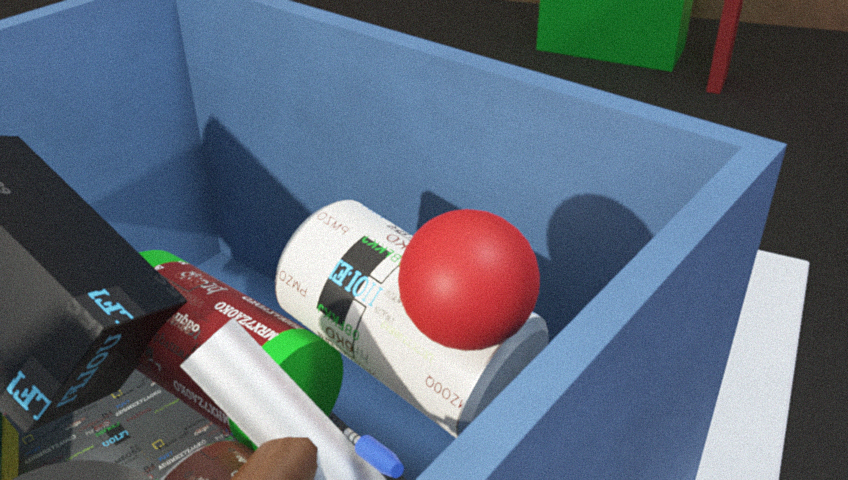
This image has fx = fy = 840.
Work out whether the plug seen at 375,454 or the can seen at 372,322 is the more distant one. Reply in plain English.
Between the can seen at 372,322 and the plug seen at 375,454, the one that lies farther from the camera is the can.

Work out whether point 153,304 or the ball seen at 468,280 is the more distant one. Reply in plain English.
Between the ball seen at 468,280 and point 153,304, the one that lies farther from the camera is point 153,304.

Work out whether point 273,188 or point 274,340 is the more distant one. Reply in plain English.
Between point 274,340 and point 273,188, the one that lies farther from the camera is point 273,188.

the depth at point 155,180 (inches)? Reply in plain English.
In this image, the depth of point 155,180 is roughly 23.0 inches.

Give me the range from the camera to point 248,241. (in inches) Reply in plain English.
In camera coordinates, point 248,241 has a depth of 24.6 inches.

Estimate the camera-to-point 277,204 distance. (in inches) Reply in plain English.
Point 277,204 lies at roughly 22.8 inches from the camera.

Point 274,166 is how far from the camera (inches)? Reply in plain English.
The estimated depth of point 274,166 from the camera is 22.1 inches.

